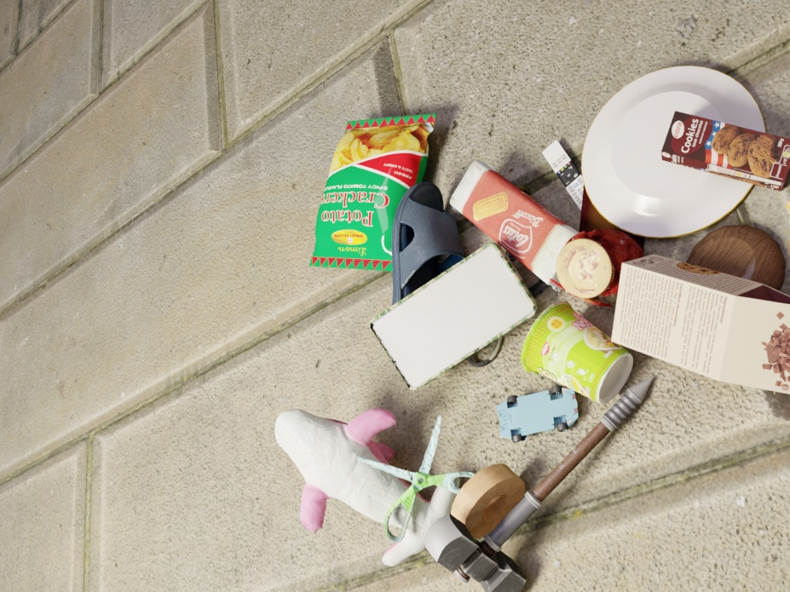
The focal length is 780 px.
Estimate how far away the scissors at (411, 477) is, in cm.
100.3
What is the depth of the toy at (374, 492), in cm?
106.0
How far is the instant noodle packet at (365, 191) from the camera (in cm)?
122.2
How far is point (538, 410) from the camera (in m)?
0.972
